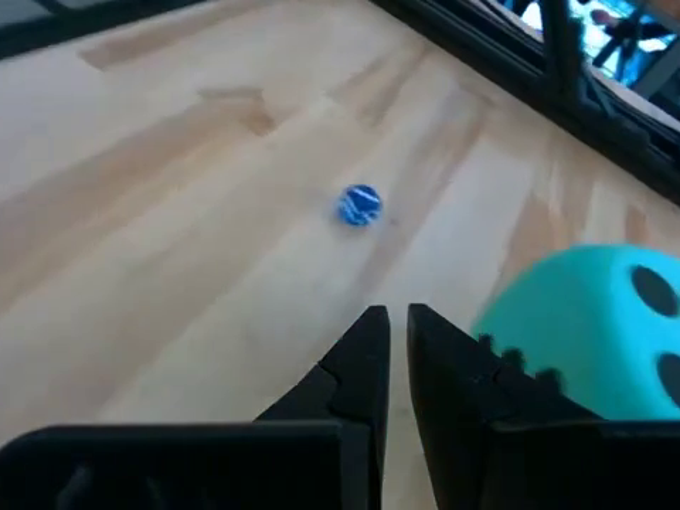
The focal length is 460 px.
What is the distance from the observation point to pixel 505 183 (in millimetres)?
280

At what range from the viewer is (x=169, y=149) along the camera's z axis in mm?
203

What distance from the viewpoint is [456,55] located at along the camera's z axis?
36.4 centimetres

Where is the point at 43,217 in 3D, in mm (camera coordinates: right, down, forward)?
(-103, -13, 165)

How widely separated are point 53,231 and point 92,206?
0.055 feet

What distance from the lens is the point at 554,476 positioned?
45 millimetres

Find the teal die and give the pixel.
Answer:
(507, 356)

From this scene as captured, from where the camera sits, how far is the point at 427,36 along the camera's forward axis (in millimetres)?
366

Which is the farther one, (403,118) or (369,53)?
(369,53)

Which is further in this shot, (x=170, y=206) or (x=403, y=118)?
(x=403, y=118)

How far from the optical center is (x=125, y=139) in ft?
0.650

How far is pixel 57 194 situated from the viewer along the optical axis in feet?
0.564

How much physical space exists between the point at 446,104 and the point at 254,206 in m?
0.180

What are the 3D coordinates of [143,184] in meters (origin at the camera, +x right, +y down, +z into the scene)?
(-0.078, -0.028, 0.187)

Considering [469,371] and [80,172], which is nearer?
[469,371]

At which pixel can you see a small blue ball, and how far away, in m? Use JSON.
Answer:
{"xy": [359, 206], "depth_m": 0.211}

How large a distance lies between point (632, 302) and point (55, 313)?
0.166 metres

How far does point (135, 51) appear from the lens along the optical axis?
0.235 metres

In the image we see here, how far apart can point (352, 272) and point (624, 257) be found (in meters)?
0.103
